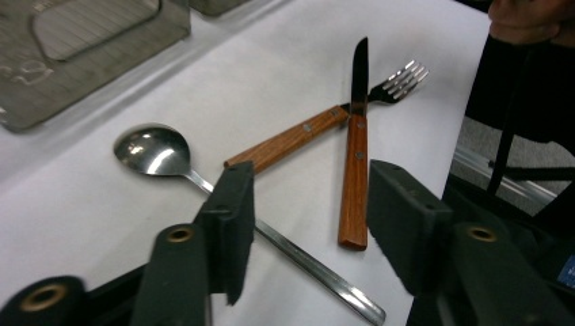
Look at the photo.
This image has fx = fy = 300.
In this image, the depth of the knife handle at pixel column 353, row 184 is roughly 18.3 cm.
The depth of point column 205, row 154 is 18.8 cm.
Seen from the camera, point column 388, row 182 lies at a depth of 8.8 cm.
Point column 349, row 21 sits 32.0 cm from the camera.
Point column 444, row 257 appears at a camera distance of 7.1 cm.
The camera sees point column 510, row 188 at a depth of 108.4 cm.
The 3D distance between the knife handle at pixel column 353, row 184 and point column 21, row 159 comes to 19.1 cm.
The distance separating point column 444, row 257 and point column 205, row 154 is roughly 15.1 cm.
